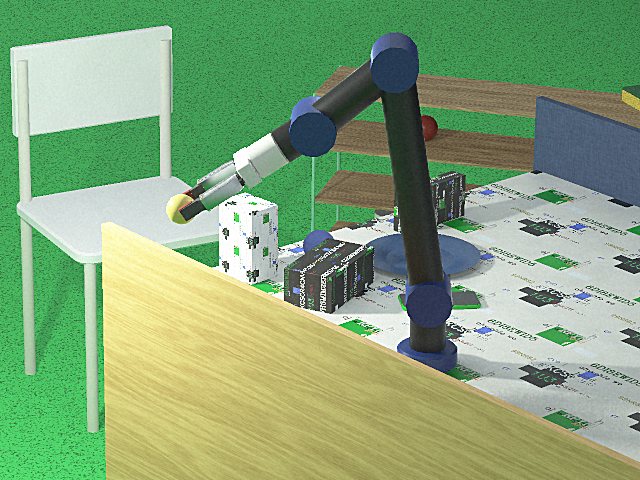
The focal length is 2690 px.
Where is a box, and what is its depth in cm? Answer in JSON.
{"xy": [248, 238], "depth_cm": 533.0}
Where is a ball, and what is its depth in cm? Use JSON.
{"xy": [175, 207], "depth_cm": 488.5}
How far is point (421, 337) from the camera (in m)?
4.958
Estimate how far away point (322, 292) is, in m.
5.217
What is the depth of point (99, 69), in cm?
656.1
